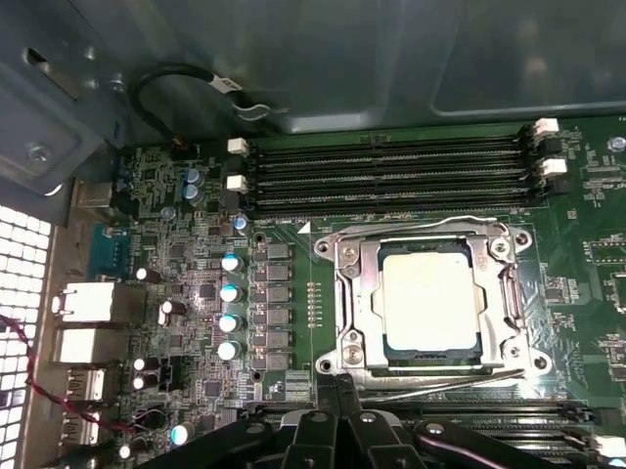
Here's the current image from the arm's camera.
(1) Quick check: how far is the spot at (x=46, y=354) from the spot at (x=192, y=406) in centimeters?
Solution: About 6.6 cm.
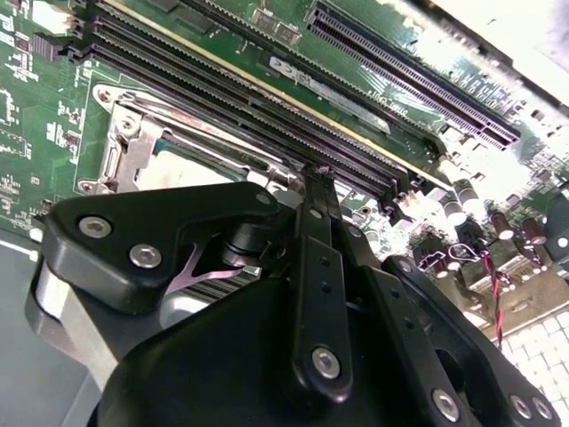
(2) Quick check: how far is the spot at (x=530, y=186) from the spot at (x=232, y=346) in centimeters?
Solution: About 15.4 cm.
